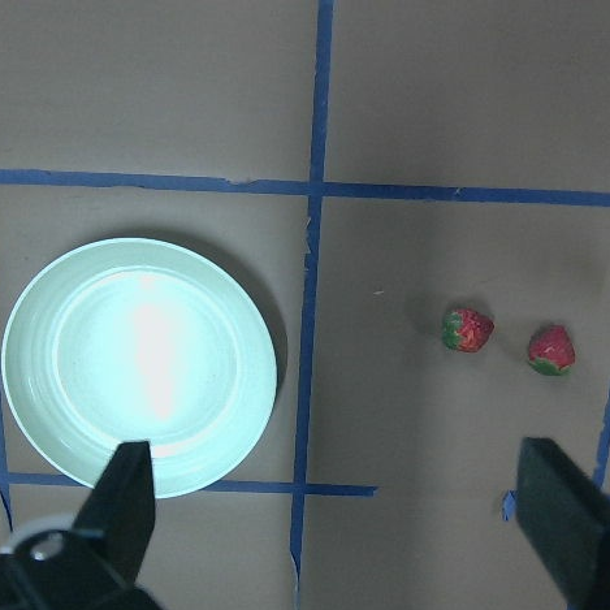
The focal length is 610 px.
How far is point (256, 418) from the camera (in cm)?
45.2
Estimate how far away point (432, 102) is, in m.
0.412
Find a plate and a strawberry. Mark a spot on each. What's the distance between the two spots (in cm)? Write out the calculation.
Plate: at (133, 341), depth ≈ 45.0 cm
Strawberry: at (466, 328), depth ≈ 42.6 cm
Difference across the image ≈ 23.9 cm
Depth difference = 45.0 - 42.6 = 2.4 cm
Total distance = √(difference across the image² + depth difference²) = √(23.9² + 2.4²) = 24.0 cm
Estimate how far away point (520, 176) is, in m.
0.424
